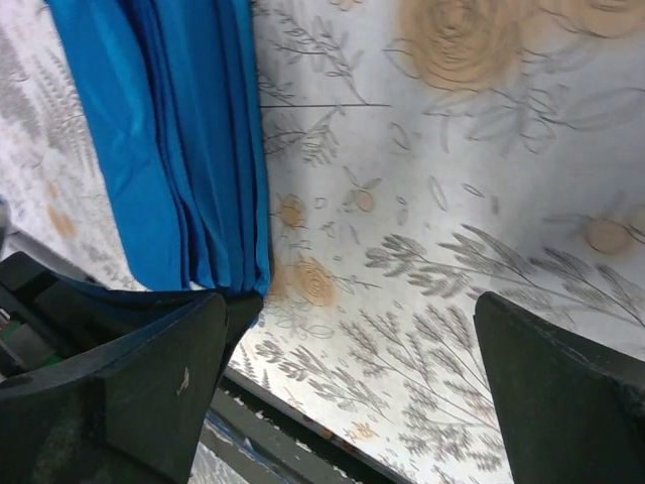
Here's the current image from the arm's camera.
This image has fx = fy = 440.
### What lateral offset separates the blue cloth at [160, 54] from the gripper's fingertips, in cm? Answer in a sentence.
Seen from the wrist camera, the blue cloth at [160, 54] is offset from the fingertips by 9.3 cm left.

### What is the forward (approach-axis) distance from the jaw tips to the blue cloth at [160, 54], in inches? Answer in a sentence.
Only counting the approach direction, the blue cloth at [160, 54] is forward of the fingertip plane by 5.0 in.

